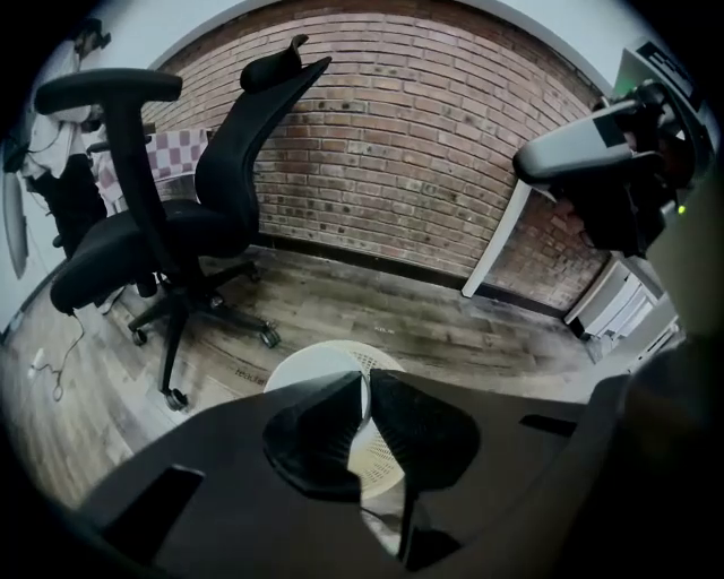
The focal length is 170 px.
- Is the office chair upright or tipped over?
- Upright.
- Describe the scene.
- A wide, round-edged view shows a room with a wood-look floor and a reddish-brown brick wall. A black office chair stands on the left near a partly visible person and a checkered cloth, and a grey and black device is at the upper right. Dark gripper fingers are in the foreground, with a pale, perforated round object on the floor beyond them.
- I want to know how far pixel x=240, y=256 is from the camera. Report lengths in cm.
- Roughly 88.9 centimetres.
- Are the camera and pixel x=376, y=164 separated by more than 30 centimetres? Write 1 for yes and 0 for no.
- 1
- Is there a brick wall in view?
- Yes, in the background.
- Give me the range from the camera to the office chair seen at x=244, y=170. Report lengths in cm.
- Roughly 32.5 centimetres.
